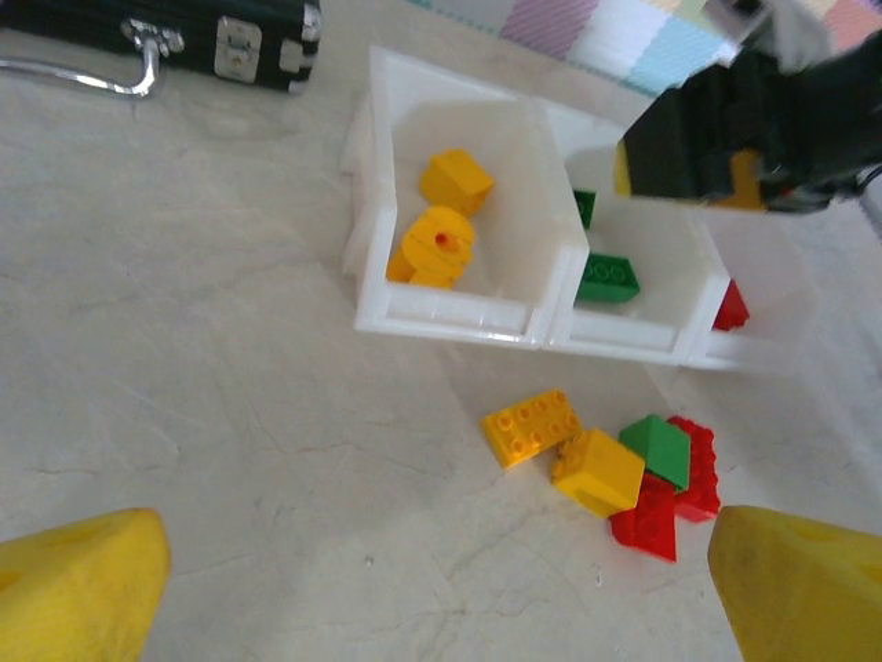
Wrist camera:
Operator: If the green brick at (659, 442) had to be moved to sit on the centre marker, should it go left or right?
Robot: left
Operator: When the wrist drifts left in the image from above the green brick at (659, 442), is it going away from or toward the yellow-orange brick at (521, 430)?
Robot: toward
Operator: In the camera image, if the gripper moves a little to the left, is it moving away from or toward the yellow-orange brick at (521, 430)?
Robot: away from
